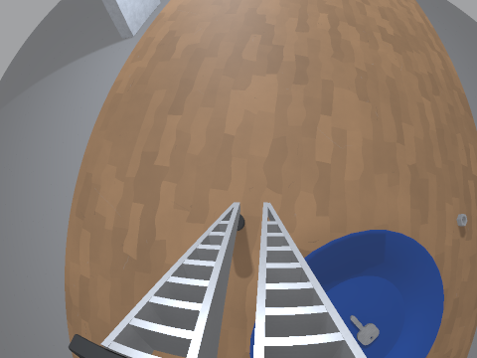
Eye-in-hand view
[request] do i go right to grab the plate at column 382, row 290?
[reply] yes
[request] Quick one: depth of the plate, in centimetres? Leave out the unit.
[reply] 18.7
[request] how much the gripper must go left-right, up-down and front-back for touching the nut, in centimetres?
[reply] right: 27.2, then down: 7.8, then forward: 7.1
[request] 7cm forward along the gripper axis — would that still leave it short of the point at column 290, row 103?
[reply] yes
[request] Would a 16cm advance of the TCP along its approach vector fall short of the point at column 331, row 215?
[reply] no
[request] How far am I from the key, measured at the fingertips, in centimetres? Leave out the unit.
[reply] 19.3
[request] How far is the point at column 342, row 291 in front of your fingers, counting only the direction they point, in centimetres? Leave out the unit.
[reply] 2.8
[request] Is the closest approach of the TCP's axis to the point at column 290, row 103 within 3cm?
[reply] no
